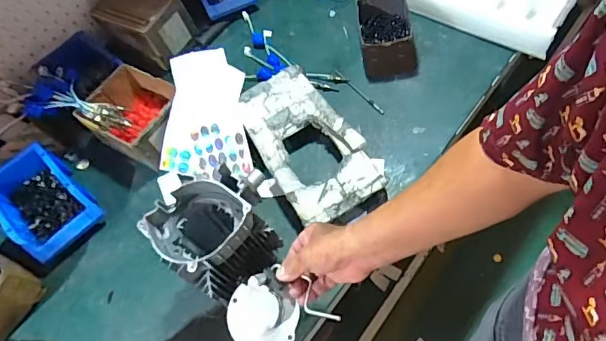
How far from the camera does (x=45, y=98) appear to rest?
89.9cm

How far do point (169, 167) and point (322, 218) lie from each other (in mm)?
319

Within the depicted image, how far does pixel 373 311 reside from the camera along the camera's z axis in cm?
141.2

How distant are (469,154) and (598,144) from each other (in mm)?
206

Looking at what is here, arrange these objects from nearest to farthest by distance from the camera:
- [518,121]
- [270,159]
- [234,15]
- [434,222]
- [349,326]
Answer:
[518,121] < [434,222] < [270,159] < [234,15] < [349,326]

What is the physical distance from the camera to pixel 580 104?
257 millimetres

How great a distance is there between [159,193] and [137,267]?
0.132 meters

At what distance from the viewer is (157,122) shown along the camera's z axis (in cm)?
88.3

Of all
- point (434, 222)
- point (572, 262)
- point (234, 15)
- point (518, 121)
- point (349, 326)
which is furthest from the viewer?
point (349, 326)

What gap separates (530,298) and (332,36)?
2.259 ft

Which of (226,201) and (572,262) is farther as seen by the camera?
(226,201)

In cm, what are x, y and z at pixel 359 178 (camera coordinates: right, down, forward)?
(9.7, 1.2, 78.8)

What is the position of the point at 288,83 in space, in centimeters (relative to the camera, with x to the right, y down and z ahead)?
(-2.2, -16.6, 90.3)

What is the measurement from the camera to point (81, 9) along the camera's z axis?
40.24 inches

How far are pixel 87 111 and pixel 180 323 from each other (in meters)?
0.399

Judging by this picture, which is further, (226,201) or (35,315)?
(35,315)

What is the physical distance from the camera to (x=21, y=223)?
912mm

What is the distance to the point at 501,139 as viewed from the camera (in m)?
0.362

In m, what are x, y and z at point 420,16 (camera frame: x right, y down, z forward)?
(0.264, -0.342, 1.001)

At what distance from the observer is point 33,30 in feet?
3.226

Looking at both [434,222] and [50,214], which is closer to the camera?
[434,222]

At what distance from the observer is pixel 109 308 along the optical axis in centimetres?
86.1

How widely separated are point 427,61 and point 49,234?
2.530 ft
